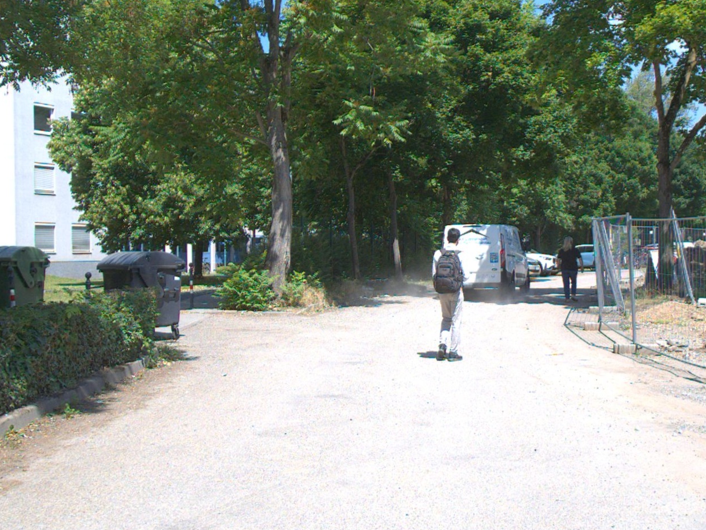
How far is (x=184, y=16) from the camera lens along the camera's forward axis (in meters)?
10.6

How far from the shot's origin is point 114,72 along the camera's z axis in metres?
11.7

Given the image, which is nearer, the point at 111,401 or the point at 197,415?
the point at 197,415

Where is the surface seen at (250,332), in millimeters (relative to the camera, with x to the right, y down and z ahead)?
(-1866, 1173, 16975)

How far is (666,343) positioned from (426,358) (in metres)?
4.07

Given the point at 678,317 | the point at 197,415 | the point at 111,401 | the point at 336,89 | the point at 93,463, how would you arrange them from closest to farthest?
the point at 93,463
the point at 197,415
the point at 111,401
the point at 678,317
the point at 336,89

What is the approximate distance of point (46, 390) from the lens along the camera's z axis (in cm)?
875

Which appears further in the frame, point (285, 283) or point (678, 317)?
point (285, 283)

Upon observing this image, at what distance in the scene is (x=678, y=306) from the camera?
63.0 ft

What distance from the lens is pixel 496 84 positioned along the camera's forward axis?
1207 inches

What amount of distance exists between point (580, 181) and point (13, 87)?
160 ft

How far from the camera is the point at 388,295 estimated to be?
27.0 m

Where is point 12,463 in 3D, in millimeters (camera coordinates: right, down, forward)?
(-2417, 1343, 6675)

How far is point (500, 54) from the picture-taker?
32000 mm

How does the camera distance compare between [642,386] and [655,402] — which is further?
[642,386]

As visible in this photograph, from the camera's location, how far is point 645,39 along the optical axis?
19.1 meters

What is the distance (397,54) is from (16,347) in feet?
48.5

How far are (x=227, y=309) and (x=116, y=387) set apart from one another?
36.4ft

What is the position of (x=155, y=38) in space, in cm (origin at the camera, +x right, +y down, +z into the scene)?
(-240, -263, 1131)

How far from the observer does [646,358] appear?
42.4 ft

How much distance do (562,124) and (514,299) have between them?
11605 mm

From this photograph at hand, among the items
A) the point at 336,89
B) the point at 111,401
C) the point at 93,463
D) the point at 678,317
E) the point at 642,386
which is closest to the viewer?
the point at 93,463

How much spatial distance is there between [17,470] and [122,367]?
14.8 feet
